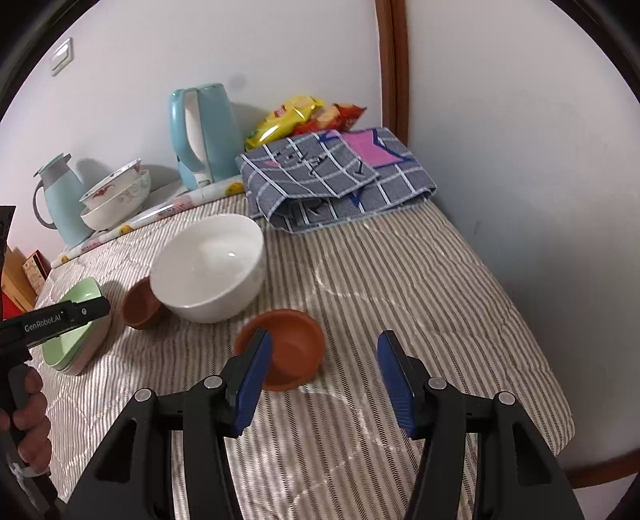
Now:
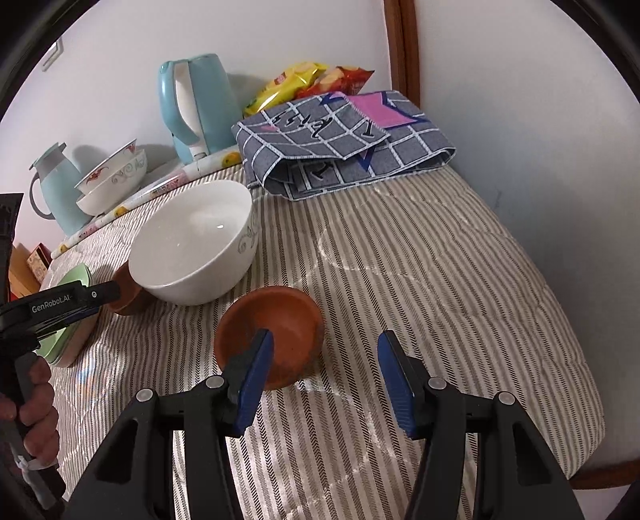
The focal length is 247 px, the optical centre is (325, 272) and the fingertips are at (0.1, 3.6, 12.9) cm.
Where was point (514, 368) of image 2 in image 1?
[481, 375]
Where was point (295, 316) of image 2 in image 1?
[298, 333]
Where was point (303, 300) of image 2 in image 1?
[305, 320]
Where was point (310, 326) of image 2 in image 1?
[311, 342]
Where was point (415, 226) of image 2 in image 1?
[398, 258]
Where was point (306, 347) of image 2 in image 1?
[308, 359]
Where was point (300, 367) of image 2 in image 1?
[305, 372]
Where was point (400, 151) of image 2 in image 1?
[387, 189]
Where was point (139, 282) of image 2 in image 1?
[163, 300]
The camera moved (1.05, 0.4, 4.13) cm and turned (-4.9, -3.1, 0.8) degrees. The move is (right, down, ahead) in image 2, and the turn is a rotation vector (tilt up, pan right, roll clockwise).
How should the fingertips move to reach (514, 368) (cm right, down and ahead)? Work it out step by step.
In image 1: (481, 375)
Lens distortion: too large to triangulate
Depth ≈ 13.1 cm
Right of the camera ≈ 13.9 cm
Down from the camera ≈ 7.0 cm
Offset = (right, down, depth) - fingertips = (13.9, 7.0, 13.1) - (0.1, 3.6, 12.9) = (13.8, 3.4, 0.2) cm
Would closing now pinch that exact spot? no
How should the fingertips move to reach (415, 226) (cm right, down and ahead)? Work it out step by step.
In image 1: (398, 258)
Lens distortion: small
With the camera's turn undone = (398, 258) rotated by (4.9, 3.1, -0.8) degrees = (413, 235)
Parallax in y = 235 - 226 = 9 px, too small to triangulate
Depth ≈ 22.4 cm
Right of the camera ≈ 8.7 cm
Down from the camera ≈ -4.5 cm
Offset = (right, down, depth) - fingertips = (8.7, -4.5, 22.4) - (0.1, 3.6, 12.9) = (8.6, -8.1, 9.5) cm
Would closing now pinch that exact spot? no
